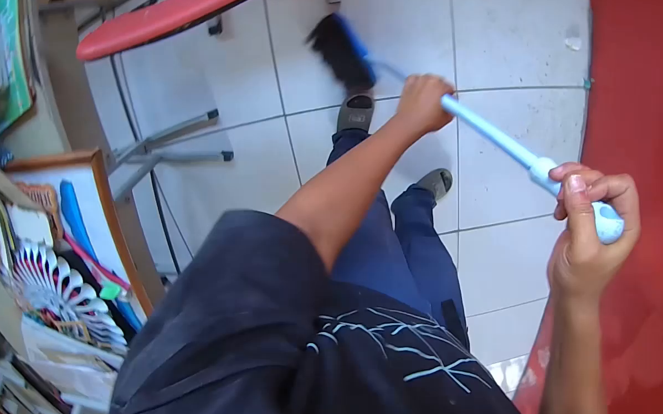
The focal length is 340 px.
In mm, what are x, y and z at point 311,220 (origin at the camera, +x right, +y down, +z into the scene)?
(-21, 14, 349)

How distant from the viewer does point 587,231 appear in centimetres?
19.1

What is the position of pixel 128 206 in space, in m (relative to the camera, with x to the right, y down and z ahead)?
(-0.698, -0.007, 1.004)

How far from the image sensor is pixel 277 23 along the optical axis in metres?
0.978

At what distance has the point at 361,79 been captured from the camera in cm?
104.5

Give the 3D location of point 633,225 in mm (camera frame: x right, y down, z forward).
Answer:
(229, 14, 185)

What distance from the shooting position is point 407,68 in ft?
3.395

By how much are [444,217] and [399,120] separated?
3.141 ft

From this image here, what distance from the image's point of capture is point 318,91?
1.088 m

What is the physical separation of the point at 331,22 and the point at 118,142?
91.6cm

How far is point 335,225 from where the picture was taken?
36.1 centimetres

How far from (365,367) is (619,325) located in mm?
1250

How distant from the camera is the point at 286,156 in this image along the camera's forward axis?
1.203 m

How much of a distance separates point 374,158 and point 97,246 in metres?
0.579

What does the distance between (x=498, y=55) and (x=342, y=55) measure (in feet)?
1.774

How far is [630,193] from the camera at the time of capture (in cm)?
18.4

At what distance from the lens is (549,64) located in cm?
99.0

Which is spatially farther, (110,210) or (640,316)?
(640,316)

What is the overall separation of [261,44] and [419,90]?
749 millimetres
